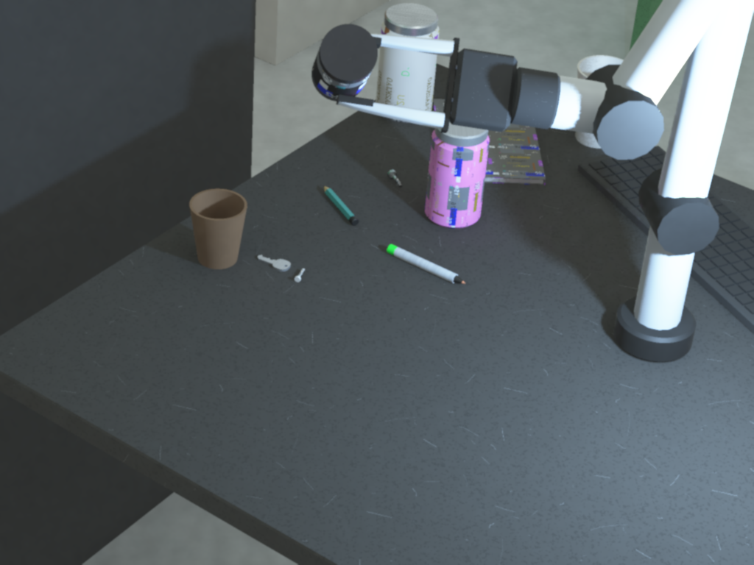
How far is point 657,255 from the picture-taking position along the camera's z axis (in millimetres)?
1933

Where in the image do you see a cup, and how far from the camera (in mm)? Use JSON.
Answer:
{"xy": [218, 226], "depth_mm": 2038}

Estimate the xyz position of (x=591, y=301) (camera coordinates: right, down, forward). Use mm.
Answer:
(257, 23, 2080)

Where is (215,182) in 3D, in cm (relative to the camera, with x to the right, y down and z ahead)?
(-26.3, -16.3, 282.7)

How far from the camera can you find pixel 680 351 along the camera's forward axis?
198.9cm

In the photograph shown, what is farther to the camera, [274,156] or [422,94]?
[274,156]

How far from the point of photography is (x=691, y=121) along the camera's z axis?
1829 mm

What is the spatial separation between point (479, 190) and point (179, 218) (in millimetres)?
760

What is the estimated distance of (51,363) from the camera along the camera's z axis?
191.9cm

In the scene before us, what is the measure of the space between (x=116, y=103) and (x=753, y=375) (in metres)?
1.04

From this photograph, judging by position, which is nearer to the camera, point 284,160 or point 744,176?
point 284,160

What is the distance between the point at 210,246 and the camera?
81.14 inches

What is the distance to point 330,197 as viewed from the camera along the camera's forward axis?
221.7cm

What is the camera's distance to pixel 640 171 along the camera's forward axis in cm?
230.3

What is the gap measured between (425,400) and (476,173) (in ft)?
1.18

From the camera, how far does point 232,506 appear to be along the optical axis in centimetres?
175.5

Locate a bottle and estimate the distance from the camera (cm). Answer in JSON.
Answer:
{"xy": [344, 61], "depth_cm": 167.6}

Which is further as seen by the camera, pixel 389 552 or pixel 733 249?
pixel 733 249

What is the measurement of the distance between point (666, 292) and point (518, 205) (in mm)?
341
